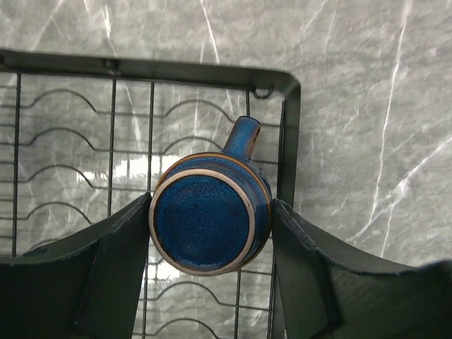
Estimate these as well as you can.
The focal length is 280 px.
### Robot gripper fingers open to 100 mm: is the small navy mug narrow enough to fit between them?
yes

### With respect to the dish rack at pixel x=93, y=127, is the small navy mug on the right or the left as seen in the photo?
right

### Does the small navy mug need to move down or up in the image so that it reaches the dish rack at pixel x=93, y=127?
up

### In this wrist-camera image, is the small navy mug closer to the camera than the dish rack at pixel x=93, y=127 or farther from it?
closer

